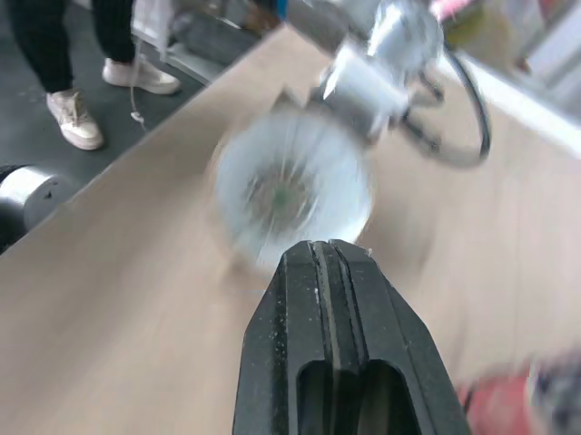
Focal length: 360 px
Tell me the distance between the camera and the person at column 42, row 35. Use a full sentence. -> The z-distance from the camera to the person at column 42, row 35 is 92.6 cm.
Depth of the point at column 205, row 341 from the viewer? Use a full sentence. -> The depth of the point at column 205, row 341 is 22.4 cm.
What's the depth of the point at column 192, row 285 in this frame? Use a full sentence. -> The z-distance from the camera to the point at column 192, row 285 is 24.0 cm.
